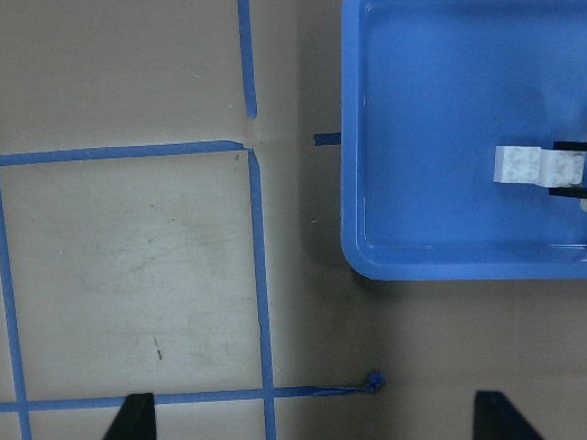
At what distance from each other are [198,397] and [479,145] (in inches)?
13.97

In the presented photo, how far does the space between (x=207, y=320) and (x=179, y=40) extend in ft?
0.845

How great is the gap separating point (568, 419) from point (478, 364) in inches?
4.18

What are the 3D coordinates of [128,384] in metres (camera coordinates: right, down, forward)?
(-0.159, 0.159, 0.501)

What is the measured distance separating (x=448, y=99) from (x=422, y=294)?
18.0 centimetres

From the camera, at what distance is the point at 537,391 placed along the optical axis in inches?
20.09

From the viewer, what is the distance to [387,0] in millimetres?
449

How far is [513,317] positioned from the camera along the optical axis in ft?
1.637

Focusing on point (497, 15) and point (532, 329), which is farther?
point (532, 329)

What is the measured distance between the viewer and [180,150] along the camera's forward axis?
1.543ft

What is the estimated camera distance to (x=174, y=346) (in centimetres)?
49.6

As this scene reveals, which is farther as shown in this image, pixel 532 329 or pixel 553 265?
pixel 532 329

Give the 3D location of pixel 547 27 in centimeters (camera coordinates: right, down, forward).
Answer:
(22.2, -16.9, 46.0)

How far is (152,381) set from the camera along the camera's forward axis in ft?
1.643

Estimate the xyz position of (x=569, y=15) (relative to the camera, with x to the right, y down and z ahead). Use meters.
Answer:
(0.241, -0.179, 0.459)

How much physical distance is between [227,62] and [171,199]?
13.4 cm

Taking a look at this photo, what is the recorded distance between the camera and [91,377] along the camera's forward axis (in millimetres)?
499

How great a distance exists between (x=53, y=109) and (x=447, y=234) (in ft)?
1.235

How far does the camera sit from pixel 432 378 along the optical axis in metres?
0.506

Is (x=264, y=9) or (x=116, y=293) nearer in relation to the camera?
(x=264, y=9)

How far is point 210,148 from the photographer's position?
47.0 centimetres
